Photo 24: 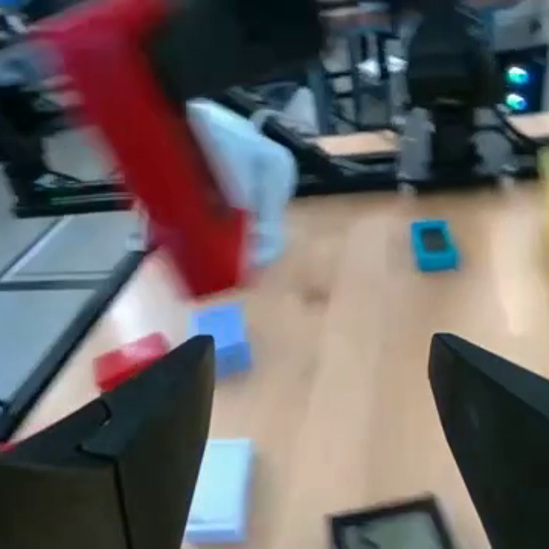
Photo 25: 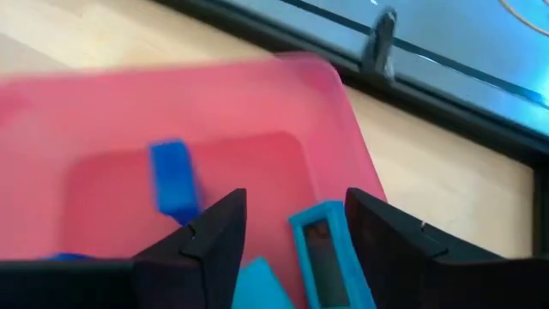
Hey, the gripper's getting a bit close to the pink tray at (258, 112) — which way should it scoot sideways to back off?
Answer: Right.
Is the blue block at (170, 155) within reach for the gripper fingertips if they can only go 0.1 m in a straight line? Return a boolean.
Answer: True
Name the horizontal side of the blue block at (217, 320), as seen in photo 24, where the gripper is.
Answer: Right.
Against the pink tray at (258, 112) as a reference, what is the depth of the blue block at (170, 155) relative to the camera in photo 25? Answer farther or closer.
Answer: Closer.
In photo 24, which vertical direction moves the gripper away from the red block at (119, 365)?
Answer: Up.
